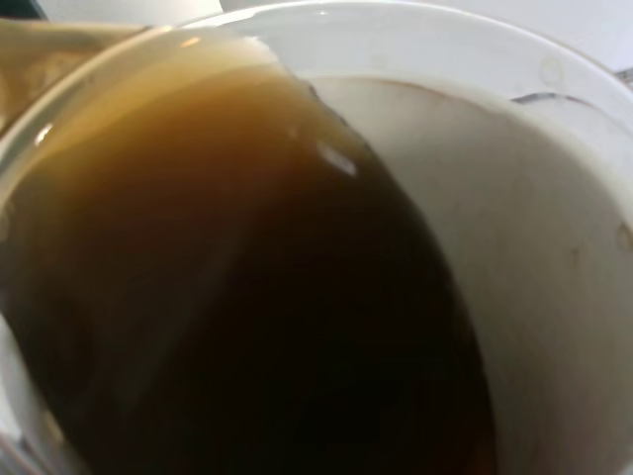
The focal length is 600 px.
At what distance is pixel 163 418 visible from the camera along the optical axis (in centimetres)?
17.4
